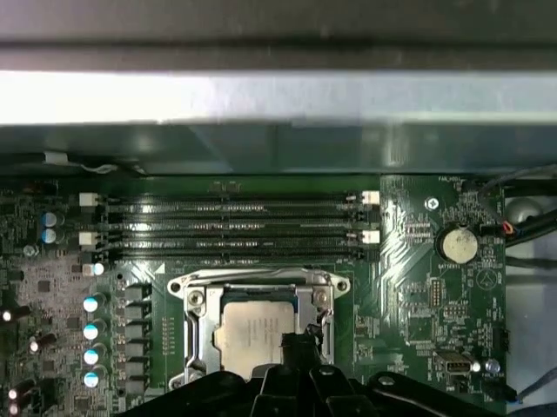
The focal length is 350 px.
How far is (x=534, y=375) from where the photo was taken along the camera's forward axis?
21.4 cm

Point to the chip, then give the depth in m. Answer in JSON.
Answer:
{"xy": [252, 334], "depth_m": 0.189}

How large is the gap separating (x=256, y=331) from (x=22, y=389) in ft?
0.432

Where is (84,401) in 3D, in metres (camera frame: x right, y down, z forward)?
(-0.110, 0.108, 0.195)

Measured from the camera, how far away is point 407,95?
0.152 ft

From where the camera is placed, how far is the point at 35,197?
19.5 centimetres

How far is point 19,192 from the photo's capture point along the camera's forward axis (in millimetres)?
195

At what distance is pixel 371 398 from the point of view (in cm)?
10.3

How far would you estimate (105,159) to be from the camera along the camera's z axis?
0.167m

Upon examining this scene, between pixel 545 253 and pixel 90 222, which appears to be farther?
pixel 545 253

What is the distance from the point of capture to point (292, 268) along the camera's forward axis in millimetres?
194

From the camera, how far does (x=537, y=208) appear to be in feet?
0.706

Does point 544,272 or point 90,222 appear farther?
point 544,272

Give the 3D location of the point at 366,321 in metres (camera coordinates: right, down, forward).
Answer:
(0.051, 0.063, 0.198)

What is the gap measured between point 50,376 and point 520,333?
0.284 m

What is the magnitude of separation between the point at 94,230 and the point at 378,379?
0.153 metres

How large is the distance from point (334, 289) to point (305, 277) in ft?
0.061
